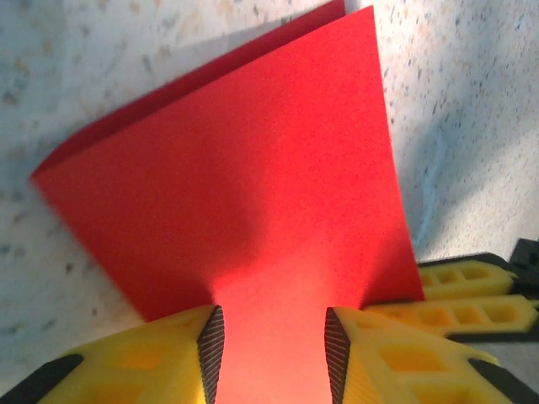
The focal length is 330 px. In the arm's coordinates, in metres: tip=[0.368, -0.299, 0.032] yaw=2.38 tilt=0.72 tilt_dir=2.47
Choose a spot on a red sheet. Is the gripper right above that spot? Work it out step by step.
Red sheet: pixel (245, 168)
Where the gripper would land: (240, 293)
Offset right in the image ~ 0.004 m
Offset up in the image ~ 0.041 m
Image right, in the arm's axes = (cos(yaw), sin(yaw)) = (cos(2.38), sin(2.38)) = (-0.724, 0.690)
Image up, in the arm's axes = (-sin(yaw), cos(yaw)) = (-0.690, -0.724)
Move = offset right * image right + offset up * image up = 0.004 * (-0.724, 0.690) + 0.041 * (-0.690, -0.724) = (-0.031, -0.027) m
New position = tip + move = (0.368, -0.299) + (-0.031, -0.027) = (0.337, -0.326) m
Distance to move = sqrt((-0.031)**2 + (-0.027)**2) = 0.041 m
Lined up (within 0.02 m)? 0.041 >= 0.02, so no
